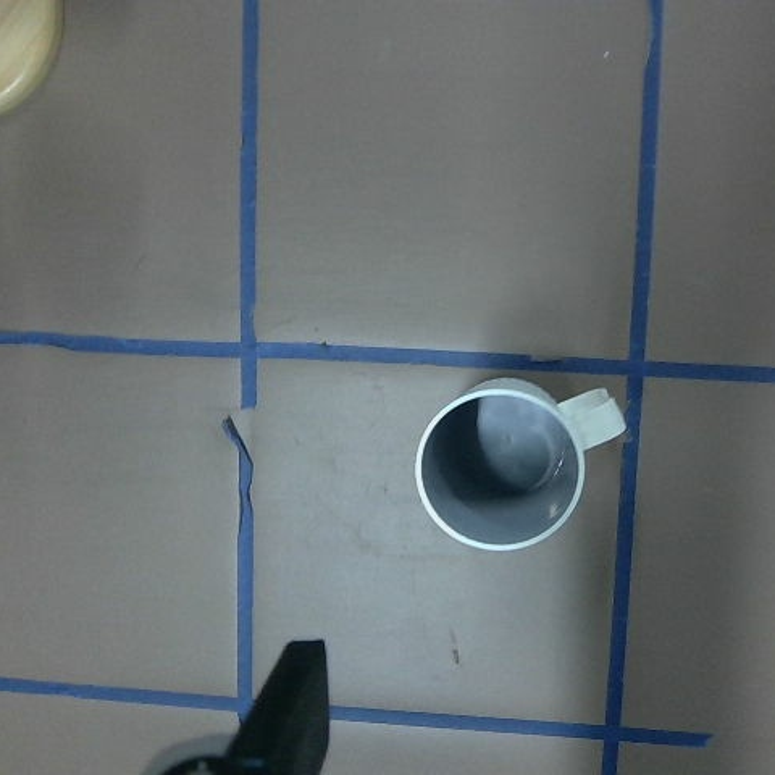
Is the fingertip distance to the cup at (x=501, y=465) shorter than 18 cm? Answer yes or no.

No.

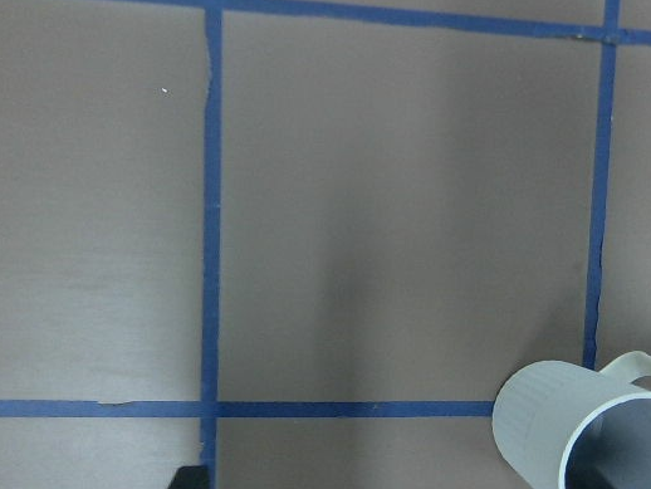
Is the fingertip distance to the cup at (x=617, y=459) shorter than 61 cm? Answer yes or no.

Yes.

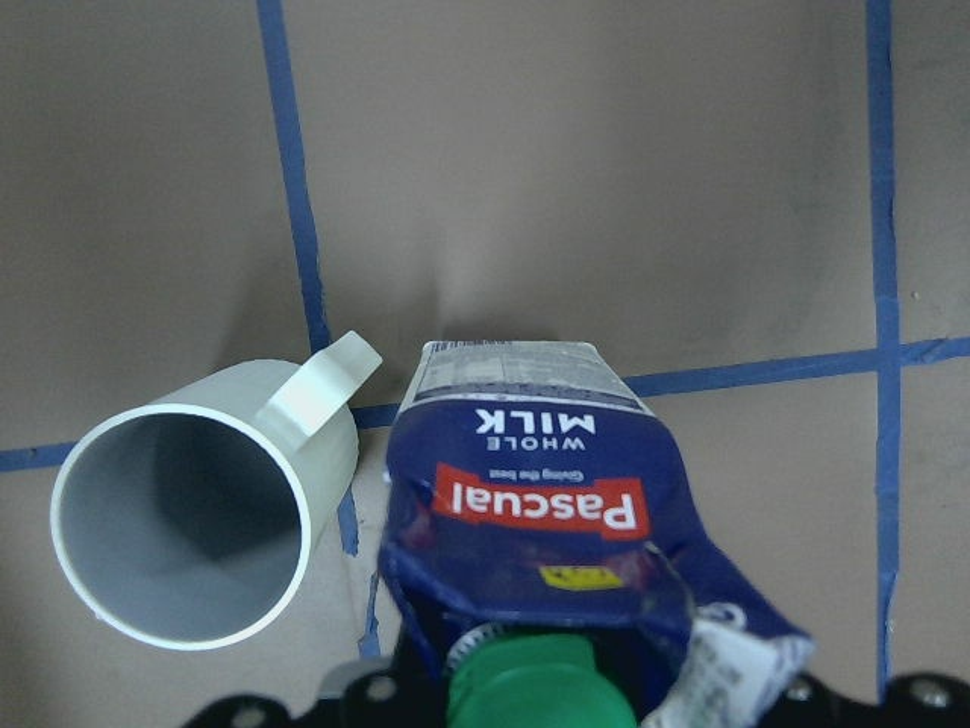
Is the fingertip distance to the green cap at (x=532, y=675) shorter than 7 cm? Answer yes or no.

Yes.

